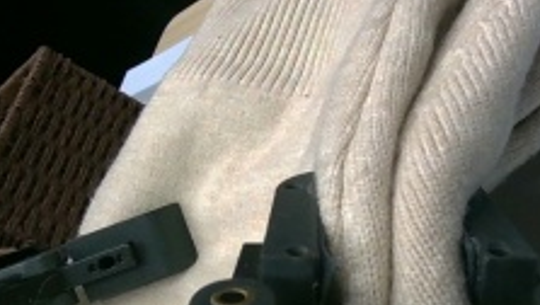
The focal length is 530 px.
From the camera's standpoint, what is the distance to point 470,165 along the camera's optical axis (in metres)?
0.086

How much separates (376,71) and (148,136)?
134 millimetres

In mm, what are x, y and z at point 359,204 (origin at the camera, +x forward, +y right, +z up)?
(86, 15, -9)

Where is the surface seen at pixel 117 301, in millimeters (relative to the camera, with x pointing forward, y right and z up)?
(203, -57, -56)

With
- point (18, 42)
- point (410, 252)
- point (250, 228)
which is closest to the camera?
point (410, 252)

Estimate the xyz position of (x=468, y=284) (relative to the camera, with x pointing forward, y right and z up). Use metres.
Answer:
(0.078, 0.031, -0.021)

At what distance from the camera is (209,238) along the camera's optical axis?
193mm

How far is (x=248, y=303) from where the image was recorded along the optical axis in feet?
0.223

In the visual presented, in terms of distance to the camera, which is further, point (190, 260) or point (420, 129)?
point (190, 260)

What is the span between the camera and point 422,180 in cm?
8.4

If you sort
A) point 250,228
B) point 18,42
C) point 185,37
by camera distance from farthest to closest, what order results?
1. point 18,42
2. point 185,37
3. point 250,228

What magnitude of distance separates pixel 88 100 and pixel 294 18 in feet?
1.037

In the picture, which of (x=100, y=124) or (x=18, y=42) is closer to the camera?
(x=100, y=124)

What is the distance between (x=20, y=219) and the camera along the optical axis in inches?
16.67

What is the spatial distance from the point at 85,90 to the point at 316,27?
0.326 m

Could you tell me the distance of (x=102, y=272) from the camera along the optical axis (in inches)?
7.41

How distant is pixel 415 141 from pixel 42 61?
42.2cm

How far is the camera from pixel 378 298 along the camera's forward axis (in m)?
0.080

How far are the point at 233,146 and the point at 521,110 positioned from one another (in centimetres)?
10.9

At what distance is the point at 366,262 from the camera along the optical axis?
8.2 centimetres

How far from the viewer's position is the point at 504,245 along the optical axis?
0.247ft

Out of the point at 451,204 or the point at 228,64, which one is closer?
the point at 451,204
